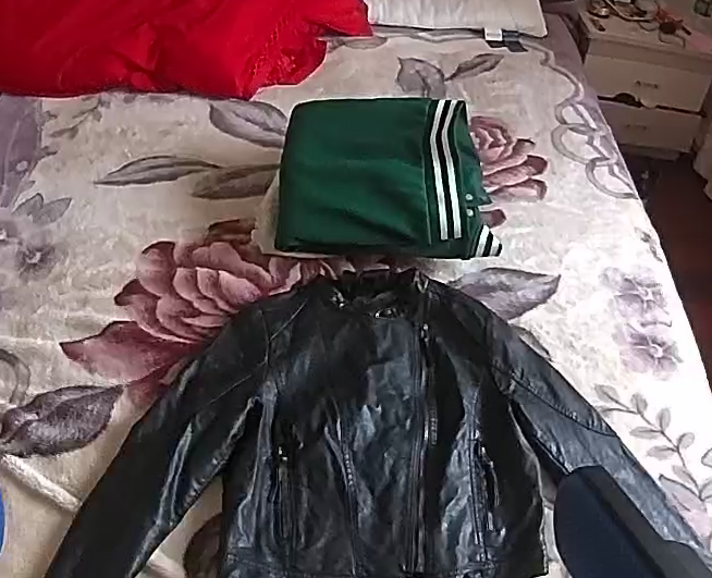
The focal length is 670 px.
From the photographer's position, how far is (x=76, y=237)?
3.350ft

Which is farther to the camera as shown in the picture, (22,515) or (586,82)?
(586,82)

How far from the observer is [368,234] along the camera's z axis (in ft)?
3.244

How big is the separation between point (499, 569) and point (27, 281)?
0.810 meters

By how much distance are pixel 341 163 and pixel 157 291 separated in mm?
344

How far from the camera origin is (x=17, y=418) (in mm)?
808

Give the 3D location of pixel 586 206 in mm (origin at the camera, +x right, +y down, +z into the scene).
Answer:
(442, -154, 1209)

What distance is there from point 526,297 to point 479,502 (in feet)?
1.216

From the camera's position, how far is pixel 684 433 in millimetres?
912

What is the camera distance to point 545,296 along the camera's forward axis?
41.34 inches

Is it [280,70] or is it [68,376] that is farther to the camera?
[280,70]

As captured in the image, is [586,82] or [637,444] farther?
[586,82]

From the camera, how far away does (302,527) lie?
0.760 m

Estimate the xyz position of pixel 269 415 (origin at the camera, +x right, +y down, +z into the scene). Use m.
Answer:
(-0.110, 0.164, 0.843)

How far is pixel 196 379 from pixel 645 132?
1725mm

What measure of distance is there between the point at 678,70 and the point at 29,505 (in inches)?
78.43

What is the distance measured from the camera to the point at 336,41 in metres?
1.504

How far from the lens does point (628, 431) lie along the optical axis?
903 mm

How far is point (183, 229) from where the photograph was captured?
3.452ft

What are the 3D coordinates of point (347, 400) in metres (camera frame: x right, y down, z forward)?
(-0.010, 0.147, 0.873)

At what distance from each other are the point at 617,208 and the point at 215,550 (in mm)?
948
